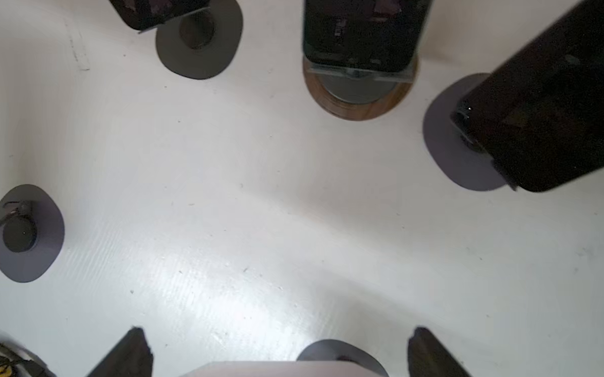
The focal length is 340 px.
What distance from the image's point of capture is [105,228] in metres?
0.302

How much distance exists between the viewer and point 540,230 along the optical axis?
10.89 inches

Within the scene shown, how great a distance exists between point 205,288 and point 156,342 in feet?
0.204

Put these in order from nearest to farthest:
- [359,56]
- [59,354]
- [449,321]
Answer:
[359,56]
[449,321]
[59,354]

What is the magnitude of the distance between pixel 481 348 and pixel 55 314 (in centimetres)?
36.1

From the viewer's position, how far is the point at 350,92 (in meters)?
0.278

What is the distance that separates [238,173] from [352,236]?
107 mm

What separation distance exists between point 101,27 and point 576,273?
1.467ft

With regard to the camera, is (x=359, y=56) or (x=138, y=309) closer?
(x=359, y=56)

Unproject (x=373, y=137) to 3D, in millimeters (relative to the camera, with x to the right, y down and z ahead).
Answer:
(58, -41, 285)

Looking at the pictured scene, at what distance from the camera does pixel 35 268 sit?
30.6 centimetres

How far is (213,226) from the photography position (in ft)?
0.963

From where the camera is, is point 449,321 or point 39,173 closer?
point 449,321

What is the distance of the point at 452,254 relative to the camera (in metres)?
0.281

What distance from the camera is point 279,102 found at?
0.291 meters

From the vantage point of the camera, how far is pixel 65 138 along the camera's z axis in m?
0.306

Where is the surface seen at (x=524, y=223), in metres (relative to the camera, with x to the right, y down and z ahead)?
(0.168, 0.023, 0.277)

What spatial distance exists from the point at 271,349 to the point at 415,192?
6.59 inches

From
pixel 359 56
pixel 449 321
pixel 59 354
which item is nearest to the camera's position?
pixel 359 56

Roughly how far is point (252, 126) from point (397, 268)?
0.532 feet

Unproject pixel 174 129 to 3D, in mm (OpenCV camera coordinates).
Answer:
(-117, -51, 298)

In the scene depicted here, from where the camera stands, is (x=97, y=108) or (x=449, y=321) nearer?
(x=449, y=321)

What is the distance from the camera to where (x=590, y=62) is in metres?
0.165
